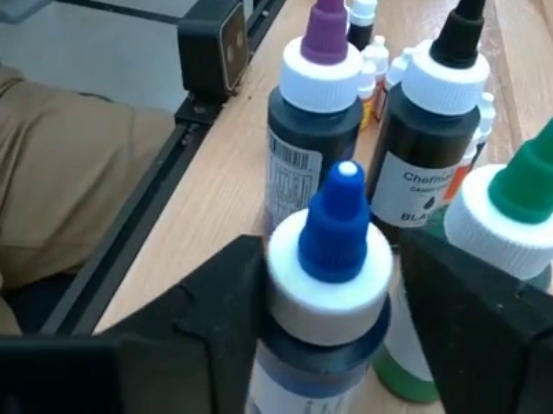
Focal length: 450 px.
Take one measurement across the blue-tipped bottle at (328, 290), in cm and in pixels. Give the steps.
True size ≈ 2.5 cm
Edges: (268, 283), (387, 297)
Apparent size = √((387 - 268)² + (297 - 283)²) = 120 px
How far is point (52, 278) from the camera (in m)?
0.559
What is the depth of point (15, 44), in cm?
182.3
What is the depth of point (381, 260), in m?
0.095
